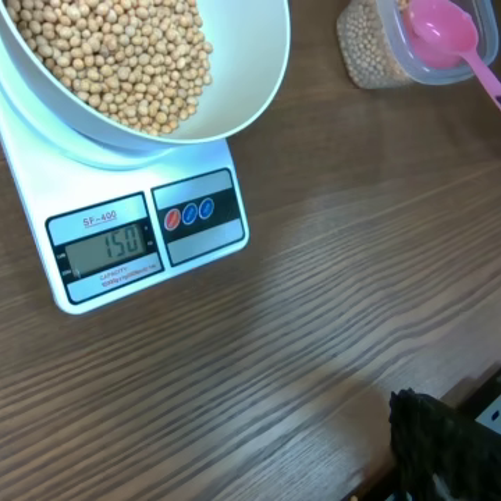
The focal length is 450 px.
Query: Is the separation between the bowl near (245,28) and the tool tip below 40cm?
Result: Yes
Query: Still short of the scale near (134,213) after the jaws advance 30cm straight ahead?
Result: No
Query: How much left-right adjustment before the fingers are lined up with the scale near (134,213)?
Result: Left by 3.8cm
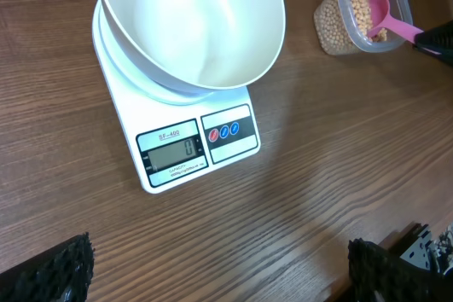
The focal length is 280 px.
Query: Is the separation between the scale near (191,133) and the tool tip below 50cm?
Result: Yes
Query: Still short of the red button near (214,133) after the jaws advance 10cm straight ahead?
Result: Yes
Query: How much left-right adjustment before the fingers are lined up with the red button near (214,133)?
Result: Left by 1.4cm
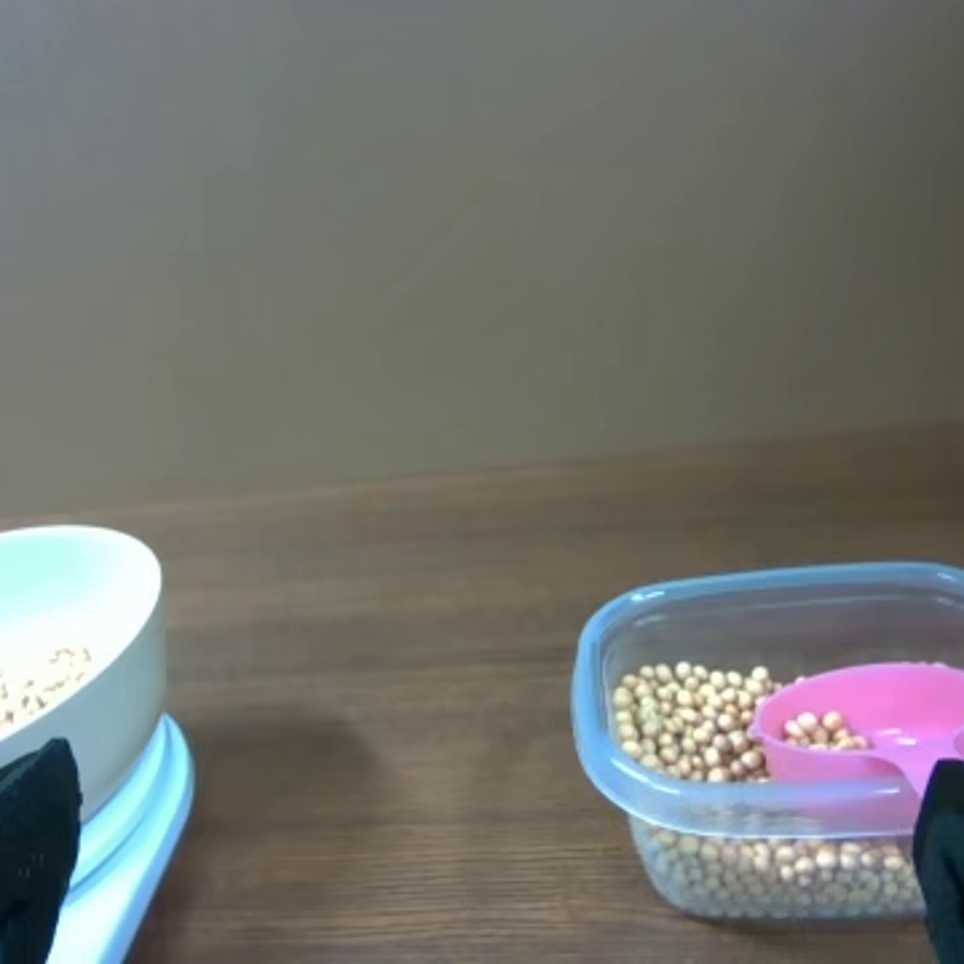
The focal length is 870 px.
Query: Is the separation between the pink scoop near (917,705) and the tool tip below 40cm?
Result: Yes
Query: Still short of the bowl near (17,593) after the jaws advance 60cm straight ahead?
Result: No
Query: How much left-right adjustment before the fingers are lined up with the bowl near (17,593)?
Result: Left by 21.6cm
